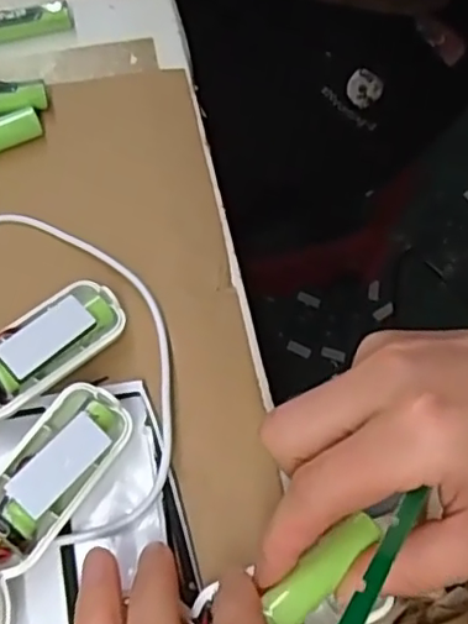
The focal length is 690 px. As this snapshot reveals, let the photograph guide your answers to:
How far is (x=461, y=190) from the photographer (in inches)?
45.95

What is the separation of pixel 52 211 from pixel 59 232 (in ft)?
0.038

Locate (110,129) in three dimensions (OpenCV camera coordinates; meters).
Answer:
(-0.060, -0.089, 0.330)

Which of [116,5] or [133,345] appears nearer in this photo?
[133,345]

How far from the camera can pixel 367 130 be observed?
557mm

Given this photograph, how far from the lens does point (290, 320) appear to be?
1069 millimetres

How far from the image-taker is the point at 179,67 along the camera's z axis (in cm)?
34.3

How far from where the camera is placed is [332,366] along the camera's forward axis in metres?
1.048

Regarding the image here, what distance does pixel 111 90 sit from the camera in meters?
0.336

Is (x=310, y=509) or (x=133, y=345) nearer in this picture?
(x=310, y=509)

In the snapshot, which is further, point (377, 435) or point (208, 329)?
point (208, 329)

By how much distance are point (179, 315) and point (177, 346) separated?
0.013 metres

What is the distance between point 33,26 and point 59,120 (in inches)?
2.16

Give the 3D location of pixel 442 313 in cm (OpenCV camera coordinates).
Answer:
(32.0, 0.0, 109.4)

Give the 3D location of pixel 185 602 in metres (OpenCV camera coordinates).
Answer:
(-0.017, 0.097, 0.242)

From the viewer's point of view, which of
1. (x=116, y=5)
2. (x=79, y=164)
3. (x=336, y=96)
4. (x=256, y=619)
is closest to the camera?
(x=256, y=619)

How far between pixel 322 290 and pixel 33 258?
2.689 ft

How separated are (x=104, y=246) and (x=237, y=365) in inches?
3.04

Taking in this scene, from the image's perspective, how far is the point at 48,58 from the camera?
0.342 metres

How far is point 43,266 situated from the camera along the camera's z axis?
296 millimetres

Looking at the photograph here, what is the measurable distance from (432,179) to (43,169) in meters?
0.973

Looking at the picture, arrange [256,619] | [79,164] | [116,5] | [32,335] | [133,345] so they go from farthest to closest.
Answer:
1. [116,5]
2. [79,164]
3. [133,345]
4. [32,335]
5. [256,619]

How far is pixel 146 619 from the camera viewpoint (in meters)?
0.196
